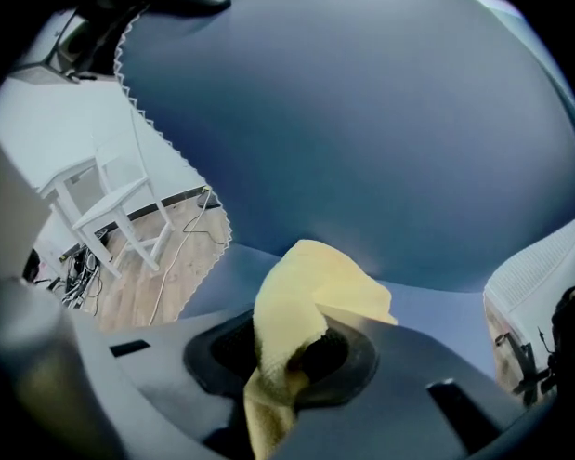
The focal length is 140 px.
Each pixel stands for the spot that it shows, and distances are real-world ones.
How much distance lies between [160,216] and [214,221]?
0.65 meters

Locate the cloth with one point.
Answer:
[307, 287]

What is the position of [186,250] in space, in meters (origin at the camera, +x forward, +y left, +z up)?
(0.703, 0.588, -0.118)

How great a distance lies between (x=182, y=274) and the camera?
58.0 centimetres

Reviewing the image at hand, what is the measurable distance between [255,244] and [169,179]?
1516 mm

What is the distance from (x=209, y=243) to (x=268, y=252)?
2.465 feet

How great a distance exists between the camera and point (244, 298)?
0.12 metres

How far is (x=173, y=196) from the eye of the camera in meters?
1.15

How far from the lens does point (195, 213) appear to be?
1009mm

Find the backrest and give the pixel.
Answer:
(359, 128)

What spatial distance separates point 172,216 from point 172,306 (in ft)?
2.79

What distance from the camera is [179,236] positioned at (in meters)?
0.80

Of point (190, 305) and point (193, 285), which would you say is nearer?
point (190, 305)

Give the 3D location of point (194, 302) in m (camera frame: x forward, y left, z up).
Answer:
(0.115, 0.093, -0.072)

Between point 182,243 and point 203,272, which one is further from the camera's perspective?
point 182,243

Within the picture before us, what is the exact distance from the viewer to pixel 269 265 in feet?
0.45

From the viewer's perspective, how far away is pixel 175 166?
103.2 centimetres

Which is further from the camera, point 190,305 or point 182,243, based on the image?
point 182,243

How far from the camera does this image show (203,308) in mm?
110
